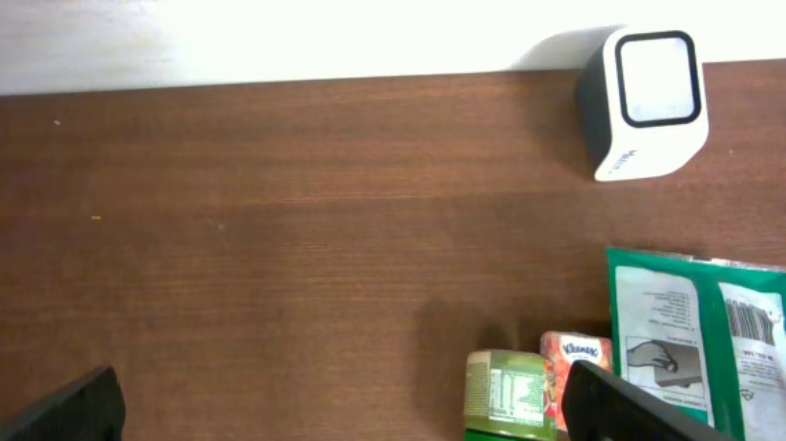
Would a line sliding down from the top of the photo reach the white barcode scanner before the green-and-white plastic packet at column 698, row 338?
yes
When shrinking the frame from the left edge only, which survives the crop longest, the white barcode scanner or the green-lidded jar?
the white barcode scanner
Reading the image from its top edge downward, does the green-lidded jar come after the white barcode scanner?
yes
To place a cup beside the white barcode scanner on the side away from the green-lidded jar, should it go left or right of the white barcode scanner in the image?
right
